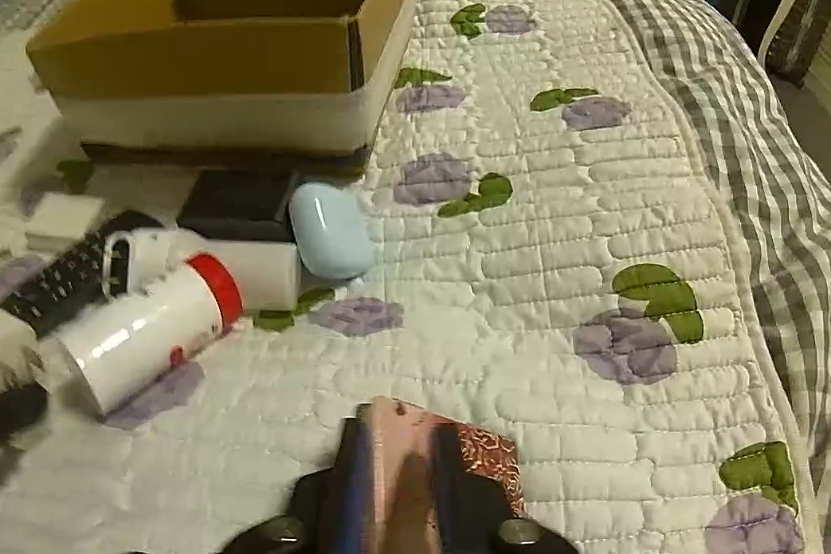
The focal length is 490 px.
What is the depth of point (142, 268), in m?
0.21
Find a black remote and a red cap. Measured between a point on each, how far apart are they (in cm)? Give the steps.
Black remote: at (51, 300), depth ≈ 20.7 cm
Red cap: at (215, 274), depth ≈ 19.5 cm
Difference in the image plane ≈ 10.3 cm
Depth difference = 20.7 - 19.5 = 1.2 cm
Straight-line distance = sqrt(difference in the image plane^2 + depth difference^2) = sqrt(10.3^2 + 1.2^2) = 10.4 cm
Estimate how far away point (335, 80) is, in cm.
22.4
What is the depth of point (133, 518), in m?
0.13
